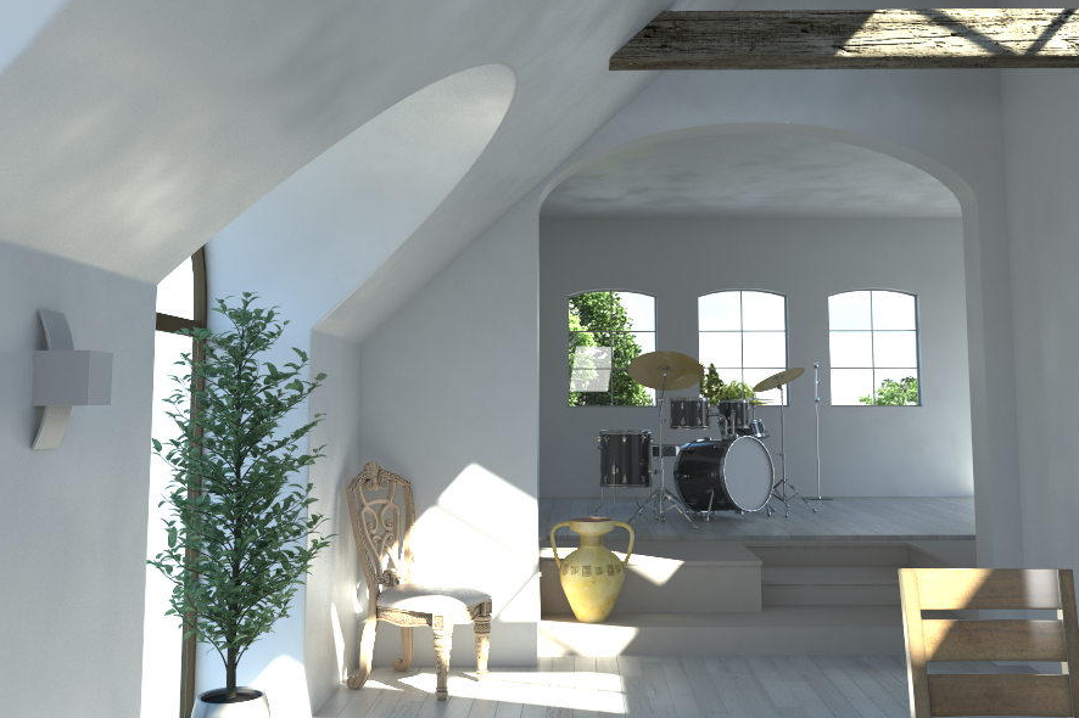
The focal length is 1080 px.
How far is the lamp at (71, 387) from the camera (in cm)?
255.7
